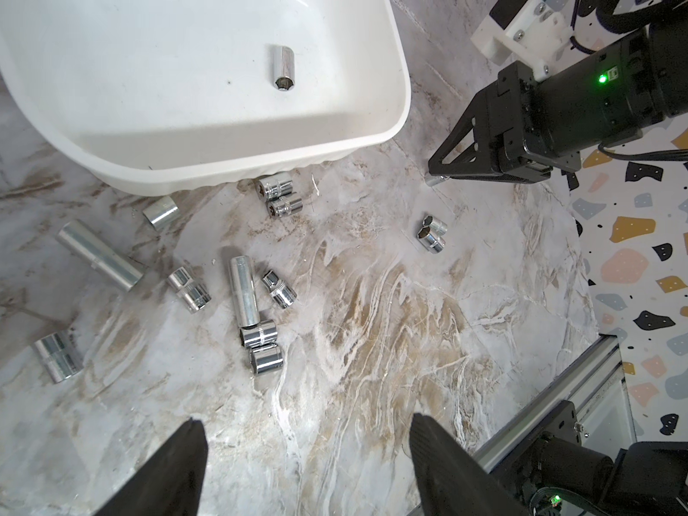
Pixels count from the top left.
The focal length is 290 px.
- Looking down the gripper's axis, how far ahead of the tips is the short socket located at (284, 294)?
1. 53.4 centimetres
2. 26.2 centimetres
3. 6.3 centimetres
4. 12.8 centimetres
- 4
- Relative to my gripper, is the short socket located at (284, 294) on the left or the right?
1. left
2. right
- 1
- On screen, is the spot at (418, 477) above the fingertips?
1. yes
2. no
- 2
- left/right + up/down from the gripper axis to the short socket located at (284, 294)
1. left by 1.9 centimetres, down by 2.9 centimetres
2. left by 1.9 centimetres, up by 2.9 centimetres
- 1
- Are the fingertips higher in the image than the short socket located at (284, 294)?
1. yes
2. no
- 2
